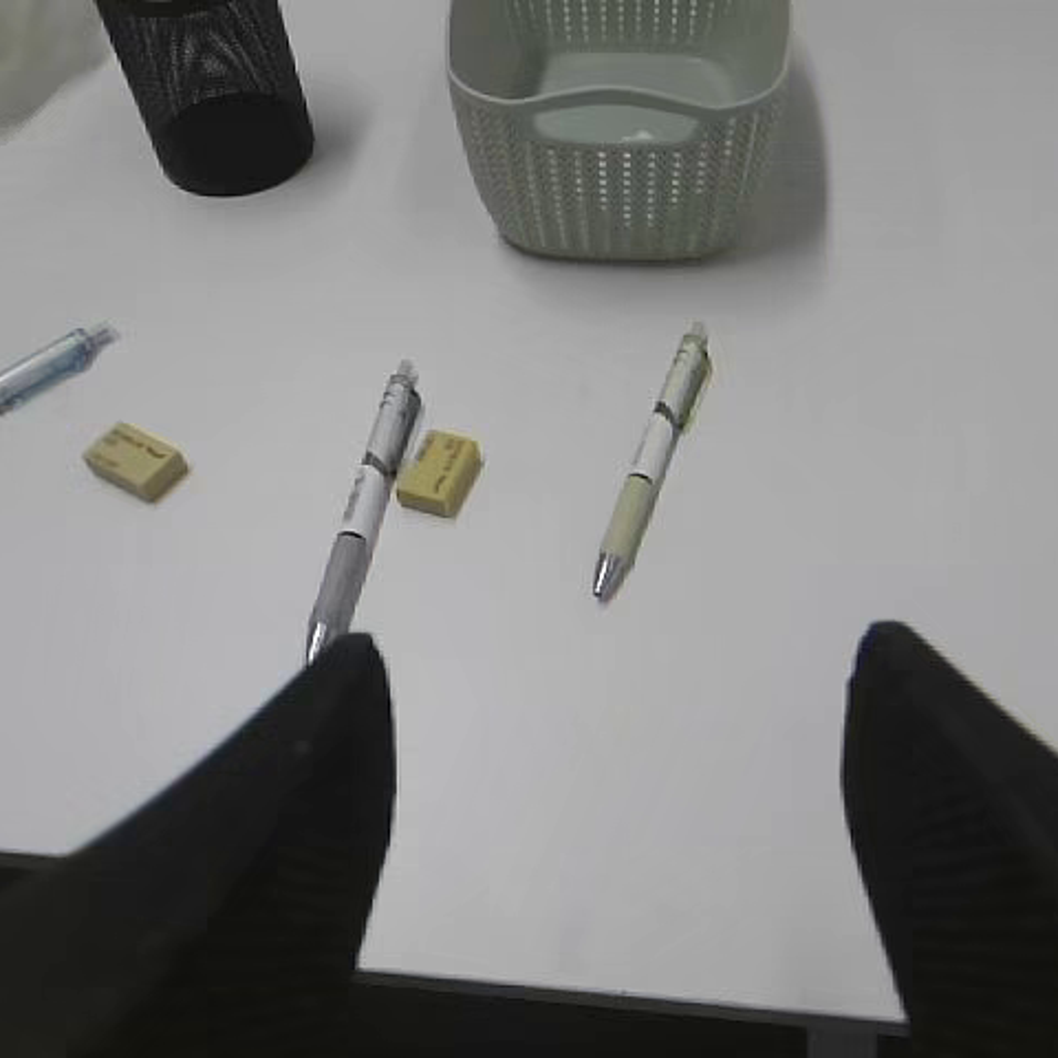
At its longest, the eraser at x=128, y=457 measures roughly 3.5 centimetres.
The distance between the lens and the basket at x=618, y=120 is 46.8 centimetres.
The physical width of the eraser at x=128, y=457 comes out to 2.4 centimetres.
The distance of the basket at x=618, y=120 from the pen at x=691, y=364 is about 11.2 centimetres.
